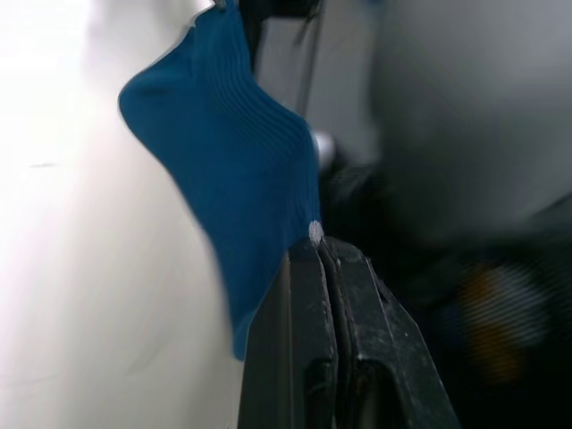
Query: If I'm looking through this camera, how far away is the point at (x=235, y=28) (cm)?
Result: Depth: 14.5 cm.
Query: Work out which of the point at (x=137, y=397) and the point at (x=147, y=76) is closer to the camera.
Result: The point at (x=137, y=397).
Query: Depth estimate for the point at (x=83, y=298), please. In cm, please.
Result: Approximately 15.8 cm.
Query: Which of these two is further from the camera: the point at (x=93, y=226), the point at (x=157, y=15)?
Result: The point at (x=157, y=15), it's more distant.
